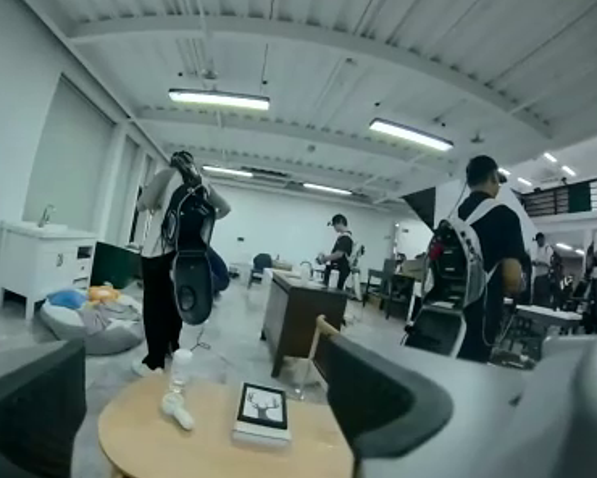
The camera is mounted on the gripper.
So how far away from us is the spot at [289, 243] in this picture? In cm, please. 495.3 cm
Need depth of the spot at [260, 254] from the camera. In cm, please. 476.1 cm
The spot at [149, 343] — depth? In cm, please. 129.8 cm
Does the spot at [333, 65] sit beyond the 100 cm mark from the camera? yes
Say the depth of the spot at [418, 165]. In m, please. 4.224 m
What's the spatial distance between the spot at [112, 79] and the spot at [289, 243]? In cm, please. 411.9 cm
